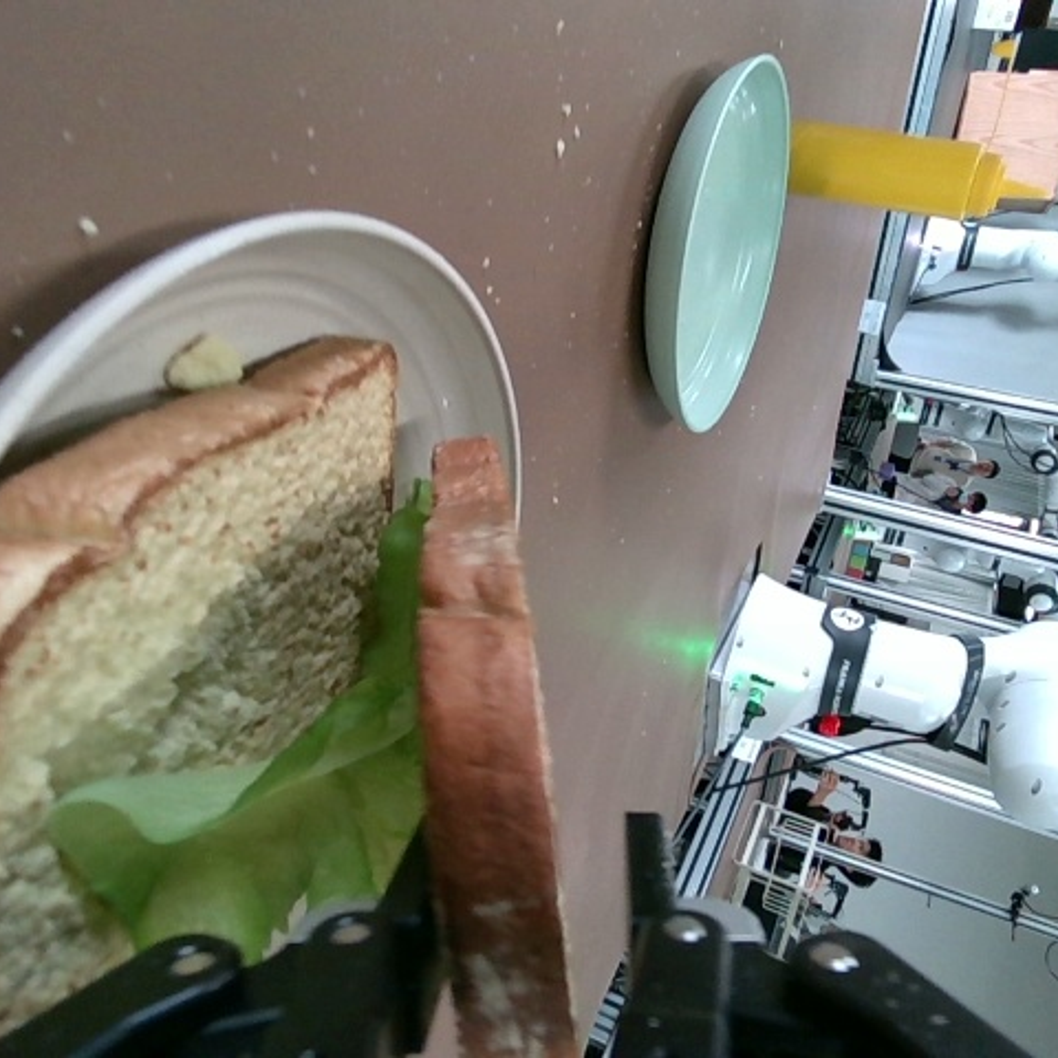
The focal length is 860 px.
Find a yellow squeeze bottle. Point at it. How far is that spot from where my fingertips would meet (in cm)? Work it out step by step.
Where the fingertips would meet: at (542, 861), depth ≈ 16.4 cm
Yellow squeeze bottle: at (865, 166), depth ≈ 54.0 cm
Forward = object depth − fingertip depth = 54.0 − 16.4 = 37.6 cm
Right of the fingertips ≈ 18.2 cm
Down from the fingertips ≈ -29.9 cm
Distance = √(forward² + right² + down²) = √(37.6² + 18.2² + (-29.9)²) = 51.4 cm
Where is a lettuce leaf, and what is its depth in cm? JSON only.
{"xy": [214, 849], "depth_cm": 16.6}
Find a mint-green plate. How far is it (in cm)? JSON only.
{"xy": [713, 247], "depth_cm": 49.4}
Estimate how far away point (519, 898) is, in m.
0.116
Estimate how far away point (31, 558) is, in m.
0.116
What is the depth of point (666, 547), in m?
0.603
